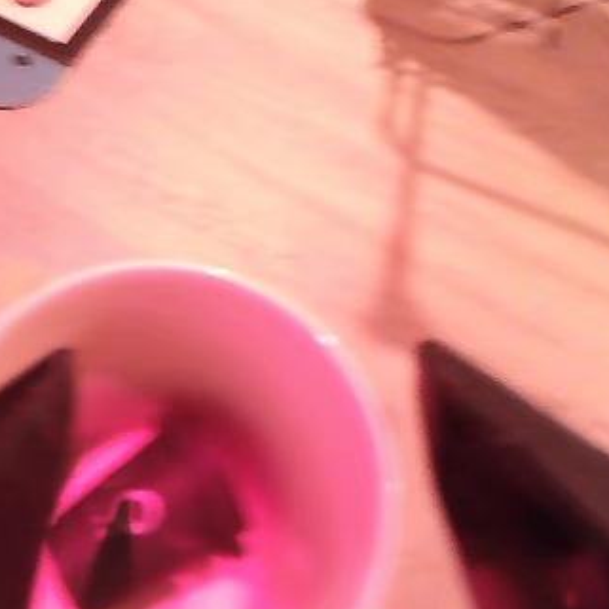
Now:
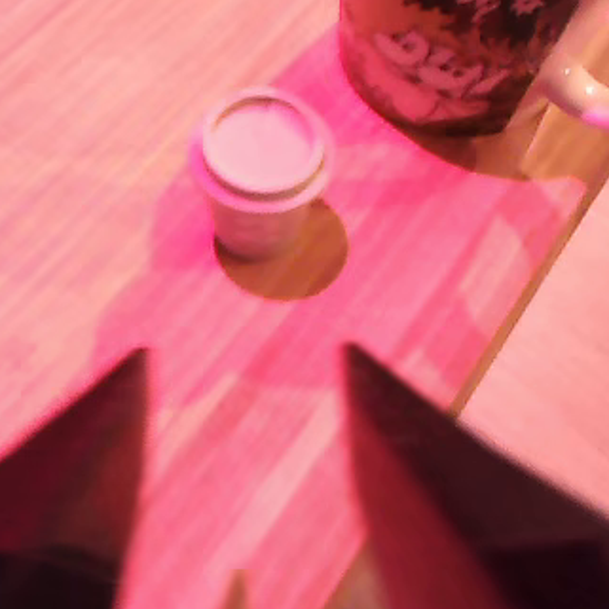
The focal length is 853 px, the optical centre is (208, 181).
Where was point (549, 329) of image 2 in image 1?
hidden
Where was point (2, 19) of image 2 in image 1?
out of view
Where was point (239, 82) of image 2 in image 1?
out of view
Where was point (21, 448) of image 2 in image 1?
on the gripper
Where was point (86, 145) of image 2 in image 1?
out of view
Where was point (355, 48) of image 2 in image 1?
out of view
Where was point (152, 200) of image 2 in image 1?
out of view
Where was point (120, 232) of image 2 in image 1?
out of view
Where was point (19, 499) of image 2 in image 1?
on the gripper
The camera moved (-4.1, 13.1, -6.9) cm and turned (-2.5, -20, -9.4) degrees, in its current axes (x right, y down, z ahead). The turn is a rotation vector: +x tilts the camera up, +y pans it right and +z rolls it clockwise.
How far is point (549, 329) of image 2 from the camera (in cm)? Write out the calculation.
In image 1: hidden, so can't triangulate
Estimated depth ≈ 100.5 cm
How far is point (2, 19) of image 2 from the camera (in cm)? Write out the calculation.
In image 1: out of view, so can't triangulate
Estimated depth ≈ 29.1 cm
